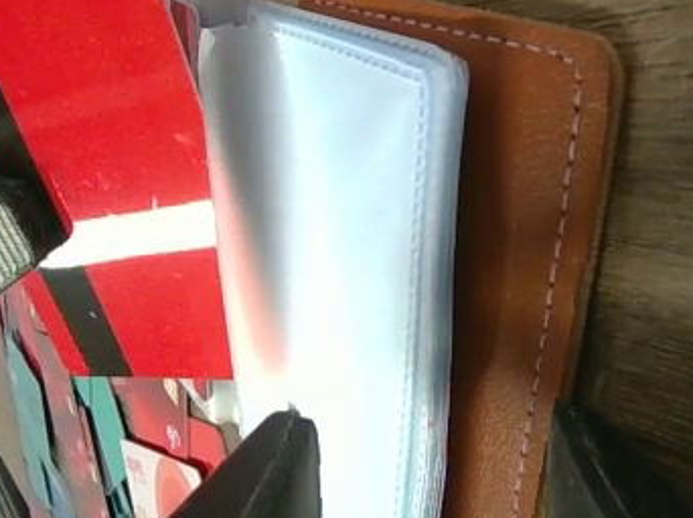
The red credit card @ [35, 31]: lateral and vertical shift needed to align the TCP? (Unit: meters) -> 0.065 metres to the left; 0.038 metres up
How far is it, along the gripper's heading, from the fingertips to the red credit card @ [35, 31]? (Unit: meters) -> roughly 0.053 metres
